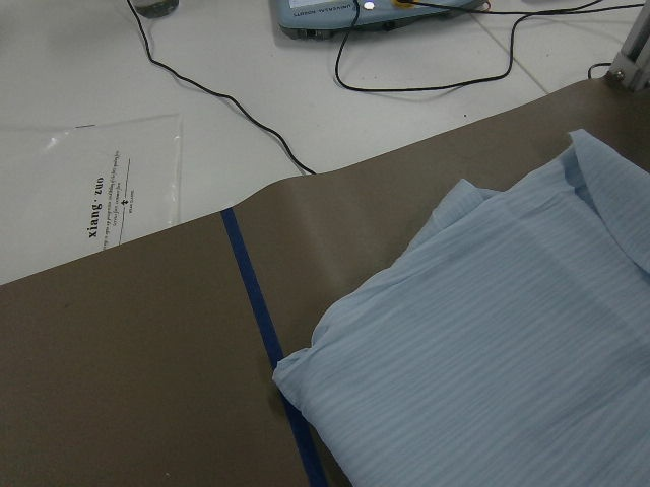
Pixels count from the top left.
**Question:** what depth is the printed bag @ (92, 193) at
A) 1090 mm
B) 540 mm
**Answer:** B) 540 mm

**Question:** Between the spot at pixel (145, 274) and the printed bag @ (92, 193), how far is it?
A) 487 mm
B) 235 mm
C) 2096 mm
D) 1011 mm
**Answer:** B) 235 mm

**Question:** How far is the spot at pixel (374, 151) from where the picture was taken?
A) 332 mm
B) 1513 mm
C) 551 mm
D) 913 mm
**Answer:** C) 551 mm

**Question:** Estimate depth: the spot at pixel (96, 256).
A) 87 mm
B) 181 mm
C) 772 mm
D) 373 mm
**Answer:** D) 373 mm

